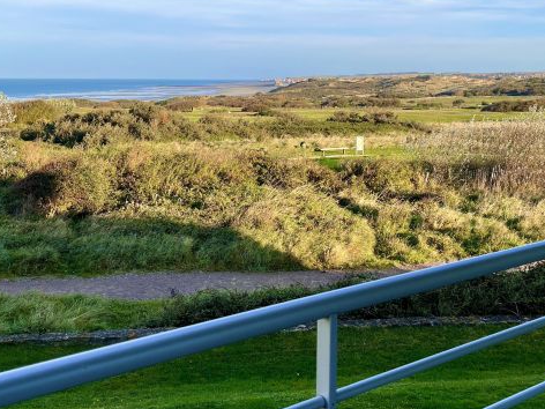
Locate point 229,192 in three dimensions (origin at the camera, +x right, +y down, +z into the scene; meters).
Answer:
(-1.08, -0.31, 17.40)

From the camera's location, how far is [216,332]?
2.83ft

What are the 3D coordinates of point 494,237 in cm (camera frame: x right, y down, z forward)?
(462, 67, 1461)

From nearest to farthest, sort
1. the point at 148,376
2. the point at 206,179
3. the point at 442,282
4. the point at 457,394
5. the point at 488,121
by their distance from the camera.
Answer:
1. the point at 442,282
2. the point at 457,394
3. the point at 148,376
4. the point at 206,179
5. the point at 488,121

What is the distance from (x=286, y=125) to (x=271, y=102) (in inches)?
686

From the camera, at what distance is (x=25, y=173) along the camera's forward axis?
18.6m

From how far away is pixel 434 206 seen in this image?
53.8 feet

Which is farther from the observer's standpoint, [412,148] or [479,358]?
[412,148]

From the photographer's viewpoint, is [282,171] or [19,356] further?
[282,171]

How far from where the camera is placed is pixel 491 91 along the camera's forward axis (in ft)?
229

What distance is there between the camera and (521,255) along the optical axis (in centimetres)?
128

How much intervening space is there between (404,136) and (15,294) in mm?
20780

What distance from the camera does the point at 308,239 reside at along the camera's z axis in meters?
13.7

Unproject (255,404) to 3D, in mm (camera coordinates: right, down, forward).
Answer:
(-98, 1170, 4184)

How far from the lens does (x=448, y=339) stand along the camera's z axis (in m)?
7.03

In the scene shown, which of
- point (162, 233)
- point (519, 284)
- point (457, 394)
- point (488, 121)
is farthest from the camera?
point (488, 121)

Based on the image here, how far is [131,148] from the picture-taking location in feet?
61.0

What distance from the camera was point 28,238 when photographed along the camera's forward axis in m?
13.7

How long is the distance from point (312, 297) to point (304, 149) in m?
26.2

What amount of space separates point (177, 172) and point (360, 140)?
27.4 feet

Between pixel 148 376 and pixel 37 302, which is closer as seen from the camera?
pixel 148 376

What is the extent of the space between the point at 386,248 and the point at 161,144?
32.7ft

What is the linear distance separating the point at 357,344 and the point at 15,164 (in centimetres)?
1530
